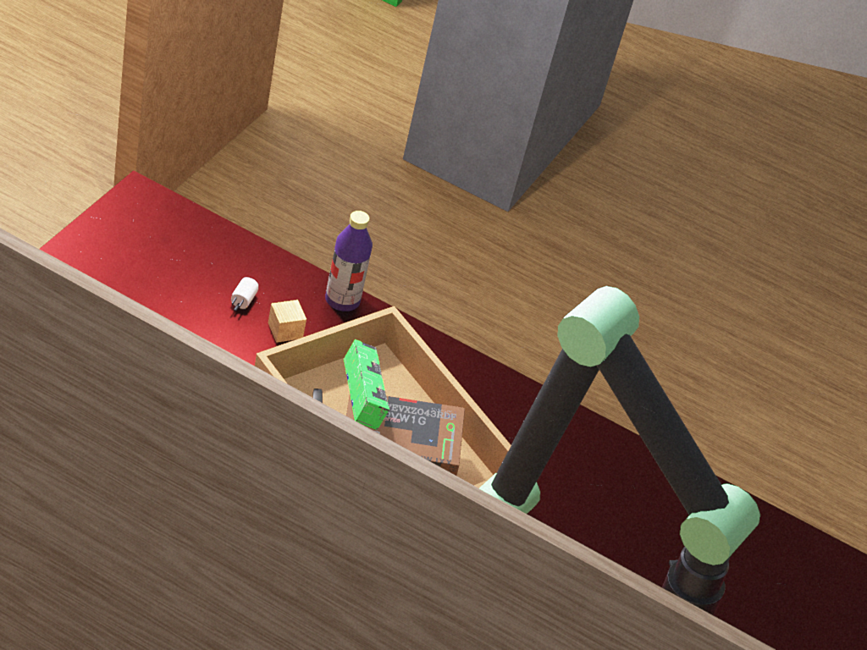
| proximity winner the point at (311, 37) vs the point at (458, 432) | point at (458, 432) |
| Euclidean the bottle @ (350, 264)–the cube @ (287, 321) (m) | 0.14 |
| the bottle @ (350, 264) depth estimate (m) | 2.81 |
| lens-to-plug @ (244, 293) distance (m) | 2.83 |
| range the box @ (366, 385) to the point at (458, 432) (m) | 0.16 |
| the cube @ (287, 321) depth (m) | 2.78 |
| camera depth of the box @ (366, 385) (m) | 2.59 |
